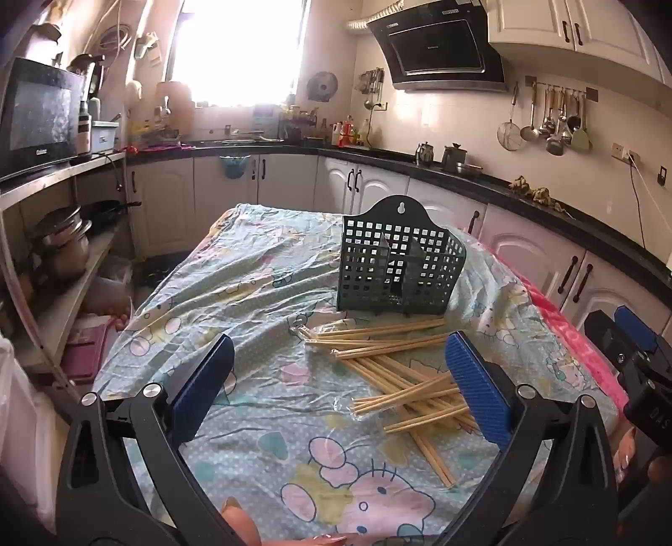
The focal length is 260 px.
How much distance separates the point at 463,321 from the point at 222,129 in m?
2.055

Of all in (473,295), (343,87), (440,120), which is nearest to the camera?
(473,295)

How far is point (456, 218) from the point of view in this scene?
0.889 m

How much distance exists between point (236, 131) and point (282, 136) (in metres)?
0.402

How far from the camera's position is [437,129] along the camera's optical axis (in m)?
1.414

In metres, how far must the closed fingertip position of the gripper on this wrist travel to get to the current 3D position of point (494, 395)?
0.084

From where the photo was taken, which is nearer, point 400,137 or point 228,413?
point 228,413

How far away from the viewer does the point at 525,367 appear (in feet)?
0.912

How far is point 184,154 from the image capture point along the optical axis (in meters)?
1.183

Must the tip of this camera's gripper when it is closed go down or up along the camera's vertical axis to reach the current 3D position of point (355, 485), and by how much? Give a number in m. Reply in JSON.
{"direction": "down", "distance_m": 0.143}

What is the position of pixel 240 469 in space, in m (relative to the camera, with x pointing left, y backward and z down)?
(0.078, -0.154, 0.165)

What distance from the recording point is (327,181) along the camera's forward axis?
1607mm

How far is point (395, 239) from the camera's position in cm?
39.9

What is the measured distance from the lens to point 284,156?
59.89 inches

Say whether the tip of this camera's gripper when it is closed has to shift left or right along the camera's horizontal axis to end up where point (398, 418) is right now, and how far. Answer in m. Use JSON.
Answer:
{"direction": "right", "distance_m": 0.062}

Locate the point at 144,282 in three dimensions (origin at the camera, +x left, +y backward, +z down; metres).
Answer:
(1.110, -1.202, 0.083)

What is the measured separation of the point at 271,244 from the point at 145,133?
5.430 ft

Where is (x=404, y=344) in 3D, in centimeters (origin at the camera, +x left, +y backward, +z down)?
(-8.7, -30.9, 9.7)

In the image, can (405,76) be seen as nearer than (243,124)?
Yes

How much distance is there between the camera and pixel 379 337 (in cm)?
33.0

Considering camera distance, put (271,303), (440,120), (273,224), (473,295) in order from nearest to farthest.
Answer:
(271,303)
(473,295)
(273,224)
(440,120)

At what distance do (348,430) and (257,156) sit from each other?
155.7cm

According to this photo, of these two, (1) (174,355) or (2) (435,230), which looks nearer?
(1) (174,355)

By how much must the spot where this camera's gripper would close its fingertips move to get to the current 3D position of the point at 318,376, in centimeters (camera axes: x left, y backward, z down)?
(1.8, -13.2, 8.2)

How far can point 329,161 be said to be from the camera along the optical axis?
1559 mm

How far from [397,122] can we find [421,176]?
1.023 m

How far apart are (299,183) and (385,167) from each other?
2.345ft
